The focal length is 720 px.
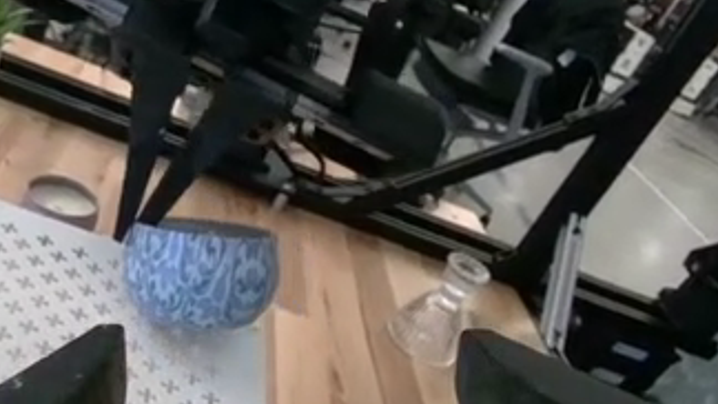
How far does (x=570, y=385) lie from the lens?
0.09m

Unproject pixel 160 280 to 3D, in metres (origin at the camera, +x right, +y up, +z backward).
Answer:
(-0.073, -0.029, -0.256)

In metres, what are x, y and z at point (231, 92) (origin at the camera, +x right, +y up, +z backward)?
(-0.048, 0.041, -0.270)

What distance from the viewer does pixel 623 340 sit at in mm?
955

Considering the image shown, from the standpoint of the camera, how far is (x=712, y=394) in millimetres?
2833

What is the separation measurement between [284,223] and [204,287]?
0.51m

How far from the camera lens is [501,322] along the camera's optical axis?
2.652 ft

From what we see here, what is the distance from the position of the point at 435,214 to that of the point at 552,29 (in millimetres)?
2777

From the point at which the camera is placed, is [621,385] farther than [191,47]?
Yes

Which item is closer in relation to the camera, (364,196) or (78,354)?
(78,354)

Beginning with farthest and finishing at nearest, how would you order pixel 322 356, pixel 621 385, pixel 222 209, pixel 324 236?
pixel 621 385, pixel 324 236, pixel 222 209, pixel 322 356

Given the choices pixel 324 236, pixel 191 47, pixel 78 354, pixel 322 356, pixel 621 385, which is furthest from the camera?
pixel 621 385

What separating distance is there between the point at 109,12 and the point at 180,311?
0.12m

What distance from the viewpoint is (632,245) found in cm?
377.3

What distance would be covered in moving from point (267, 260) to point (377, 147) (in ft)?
0.21

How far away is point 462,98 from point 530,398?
339.2cm

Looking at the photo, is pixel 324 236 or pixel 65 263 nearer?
pixel 65 263

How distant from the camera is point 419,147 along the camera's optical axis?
11.48 inches

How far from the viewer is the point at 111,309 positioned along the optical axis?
0.28 metres

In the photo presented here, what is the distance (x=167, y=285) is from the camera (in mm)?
255

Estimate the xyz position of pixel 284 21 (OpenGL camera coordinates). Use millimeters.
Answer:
(-28, 66, -268)

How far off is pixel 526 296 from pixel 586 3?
9.596 feet

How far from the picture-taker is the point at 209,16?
0.26m
